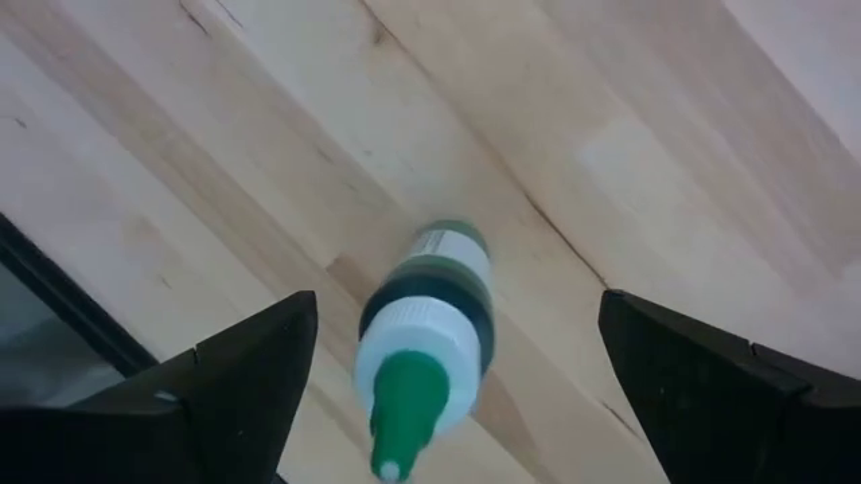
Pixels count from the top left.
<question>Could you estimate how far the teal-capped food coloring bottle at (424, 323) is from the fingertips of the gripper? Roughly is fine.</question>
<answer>Around 2 cm.</answer>
